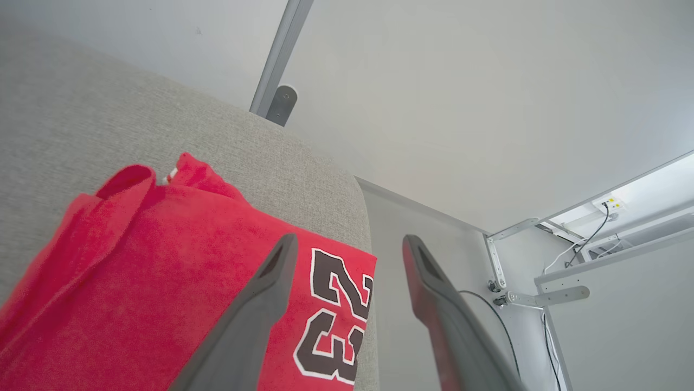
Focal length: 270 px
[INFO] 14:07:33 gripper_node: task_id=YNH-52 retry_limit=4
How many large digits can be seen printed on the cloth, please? There are two large digits visible on the cloth.
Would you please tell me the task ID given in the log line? The task ID in the log line is YNH-52.
camera to pixel <329, 194> distance pls
[centimetres] 31.1 centimeters
I want to know how far the spot at pixel <279, 60> is from the camera. [centimetres] 41.4 centimeters
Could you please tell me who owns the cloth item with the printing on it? I'm sorry, but the photo can't show who owns the cloth item.
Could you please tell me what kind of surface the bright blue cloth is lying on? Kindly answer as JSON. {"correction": "The cloth is red, not bright blue.", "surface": "a grey, fabric-like surface"}
